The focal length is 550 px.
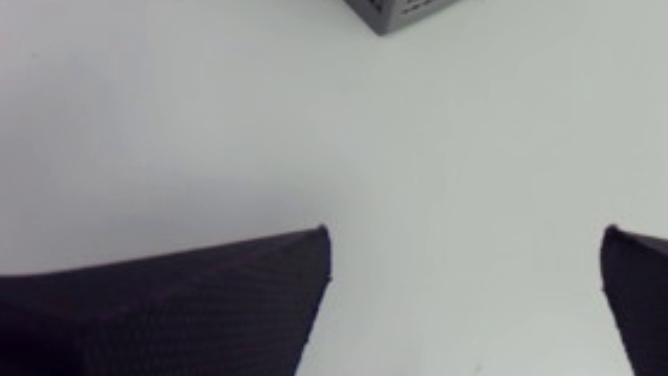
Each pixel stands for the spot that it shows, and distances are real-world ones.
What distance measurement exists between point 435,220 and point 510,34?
0.380 ft

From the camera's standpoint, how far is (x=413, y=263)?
0.748 feet

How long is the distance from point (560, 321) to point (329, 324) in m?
0.10

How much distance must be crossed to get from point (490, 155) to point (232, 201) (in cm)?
11.9

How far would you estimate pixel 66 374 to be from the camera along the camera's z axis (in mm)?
51

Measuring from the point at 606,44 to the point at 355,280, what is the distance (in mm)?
195

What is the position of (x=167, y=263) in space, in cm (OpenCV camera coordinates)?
(-2.5, 1.2, 8.0)

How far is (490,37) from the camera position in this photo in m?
0.27

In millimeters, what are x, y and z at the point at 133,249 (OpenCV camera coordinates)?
(-86, 28, 224)

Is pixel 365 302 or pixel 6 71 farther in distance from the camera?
pixel 6 71

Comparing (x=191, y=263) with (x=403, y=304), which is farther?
(x=403, y=304)

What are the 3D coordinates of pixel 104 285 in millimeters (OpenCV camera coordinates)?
(-30, 13, 67)

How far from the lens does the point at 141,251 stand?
0.732ft

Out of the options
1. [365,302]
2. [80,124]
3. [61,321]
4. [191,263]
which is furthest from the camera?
[80,124]

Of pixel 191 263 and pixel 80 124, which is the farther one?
pixel 80 124

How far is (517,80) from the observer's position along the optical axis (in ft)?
0.87

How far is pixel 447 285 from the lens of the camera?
225 millimetres

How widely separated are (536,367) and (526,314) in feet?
0.08

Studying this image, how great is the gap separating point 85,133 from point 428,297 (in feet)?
0.56

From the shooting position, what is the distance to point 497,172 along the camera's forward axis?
0.803 feet

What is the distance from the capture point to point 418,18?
0.27 meters

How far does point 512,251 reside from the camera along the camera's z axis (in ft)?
0.76

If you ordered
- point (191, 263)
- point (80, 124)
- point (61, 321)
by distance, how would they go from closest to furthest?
point (61, 321) → point (191, 263) → point (80, 124)
